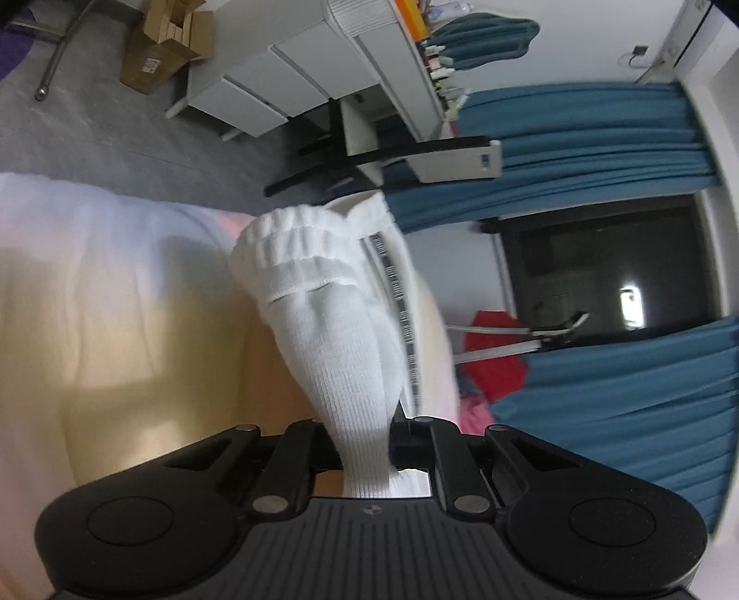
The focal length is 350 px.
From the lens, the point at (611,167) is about 57.3 in away.
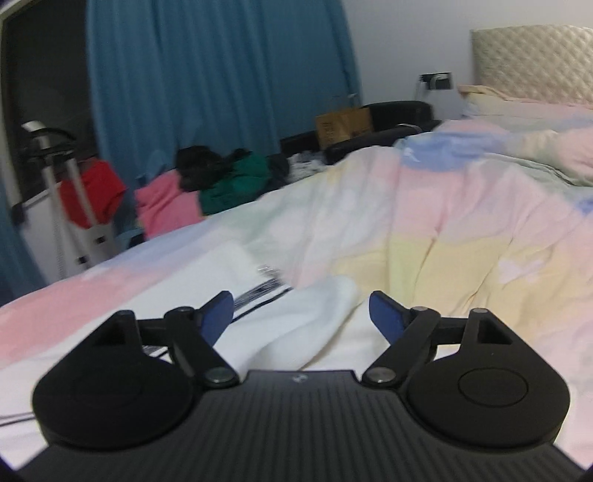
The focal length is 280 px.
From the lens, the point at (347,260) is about 12.5 in away.
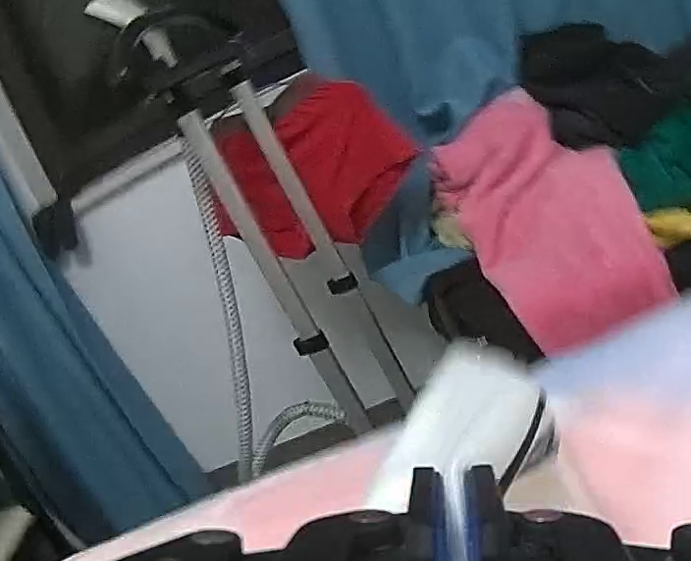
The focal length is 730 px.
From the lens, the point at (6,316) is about 66.2 in away.
